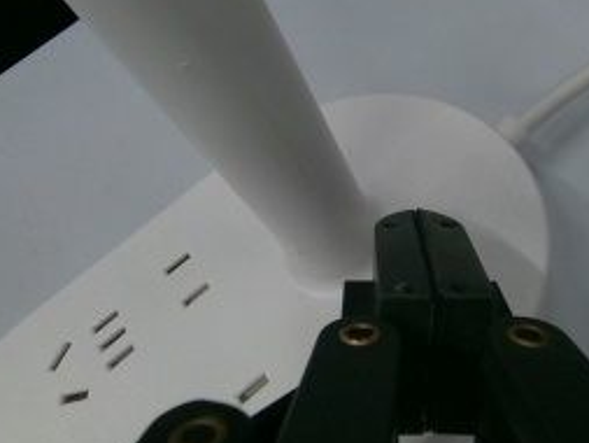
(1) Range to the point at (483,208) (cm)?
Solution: 11.6 centimeters
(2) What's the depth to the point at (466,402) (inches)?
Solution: 2.9 inches
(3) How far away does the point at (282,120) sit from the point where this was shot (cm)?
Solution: 8.4 centimeters
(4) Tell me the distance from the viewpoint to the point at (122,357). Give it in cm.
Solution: 13.6 centimeters
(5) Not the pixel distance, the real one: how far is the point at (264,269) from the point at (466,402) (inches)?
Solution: 2.7 inches
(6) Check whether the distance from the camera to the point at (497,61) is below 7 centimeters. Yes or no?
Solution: no
